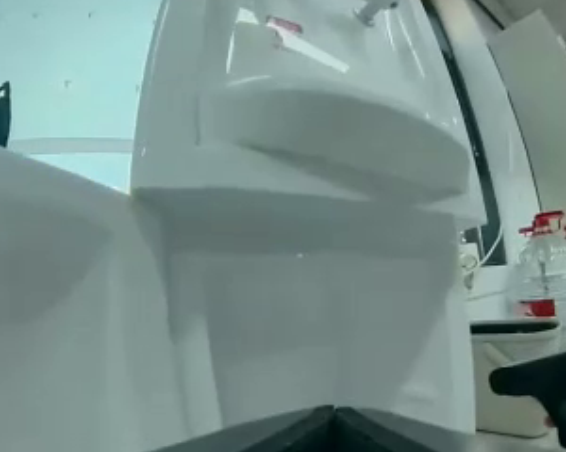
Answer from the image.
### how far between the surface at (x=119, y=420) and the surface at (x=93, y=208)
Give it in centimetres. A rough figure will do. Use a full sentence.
The real-world distance between the surface at (x=119, y=420) and the surface at (x=93, y=208) is approximately 9 cm.

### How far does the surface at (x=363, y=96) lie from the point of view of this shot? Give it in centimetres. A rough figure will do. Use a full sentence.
The distance from the camera to the surface at (x=363, y=96) is 15 cm.

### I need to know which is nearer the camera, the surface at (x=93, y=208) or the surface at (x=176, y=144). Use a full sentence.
Comparing the surface at (x=93, y=208) and the surface at (x=176, y=144), the smaller distance from the camera belongs to the surface at (x=93, y=208).

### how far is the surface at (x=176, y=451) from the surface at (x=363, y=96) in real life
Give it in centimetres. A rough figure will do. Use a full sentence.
The 3D distance between the surface at (x=363, y=96) and the surface at (x=176, y=451) comes to 18 cm.

